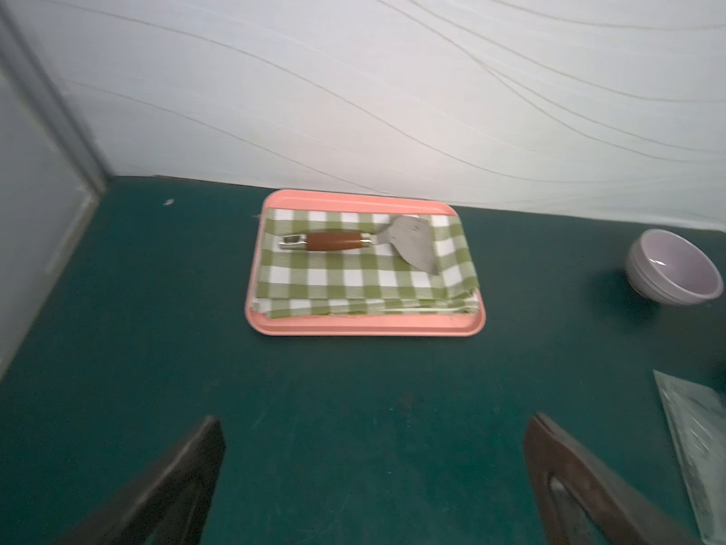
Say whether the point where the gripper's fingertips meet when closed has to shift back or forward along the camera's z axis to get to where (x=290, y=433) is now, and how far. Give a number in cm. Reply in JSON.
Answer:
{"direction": "forward", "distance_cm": 22.0}

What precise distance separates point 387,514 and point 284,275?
0.264 m

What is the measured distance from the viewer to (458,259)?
1.425ft

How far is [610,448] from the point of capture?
347 mm

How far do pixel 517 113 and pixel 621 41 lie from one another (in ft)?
0.410

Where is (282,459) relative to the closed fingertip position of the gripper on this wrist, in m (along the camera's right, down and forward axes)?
(-0.081, 0.123, 0.208)

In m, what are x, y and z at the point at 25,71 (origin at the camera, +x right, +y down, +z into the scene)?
(-0.364, -0.204, 0.332)

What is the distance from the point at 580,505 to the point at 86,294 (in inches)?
18.62

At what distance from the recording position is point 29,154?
365 mm

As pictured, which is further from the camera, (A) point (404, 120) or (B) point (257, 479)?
(A) point (404, 120)

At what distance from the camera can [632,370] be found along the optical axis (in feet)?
1.318

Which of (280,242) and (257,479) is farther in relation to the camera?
(280,242)

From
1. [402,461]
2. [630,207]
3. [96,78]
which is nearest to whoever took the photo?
[402,461]

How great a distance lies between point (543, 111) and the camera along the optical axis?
412 mm

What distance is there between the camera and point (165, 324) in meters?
0.357

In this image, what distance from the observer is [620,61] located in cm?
36.3

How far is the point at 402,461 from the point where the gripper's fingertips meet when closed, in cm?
26.0

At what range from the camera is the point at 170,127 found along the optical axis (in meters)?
0.411

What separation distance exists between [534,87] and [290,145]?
33.7 centimetres

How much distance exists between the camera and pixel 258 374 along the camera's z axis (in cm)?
34.2

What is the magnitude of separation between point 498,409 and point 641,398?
0.652 feet

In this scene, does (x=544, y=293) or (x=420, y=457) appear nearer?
(x=420, y=457)

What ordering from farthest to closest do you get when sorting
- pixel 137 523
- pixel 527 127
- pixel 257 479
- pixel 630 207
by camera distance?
pixel 630 207 → pixel 527 127 → pixel 257 479 → pixel 137 523

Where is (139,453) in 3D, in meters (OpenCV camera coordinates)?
(-0.207, 0.156, 0.294)

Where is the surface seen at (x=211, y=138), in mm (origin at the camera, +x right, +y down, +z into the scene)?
(-210, -175, 426)

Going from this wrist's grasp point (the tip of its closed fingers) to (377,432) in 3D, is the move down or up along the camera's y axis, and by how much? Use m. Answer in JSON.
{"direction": "down", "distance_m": 0.110}

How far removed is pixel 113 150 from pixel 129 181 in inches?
1.68
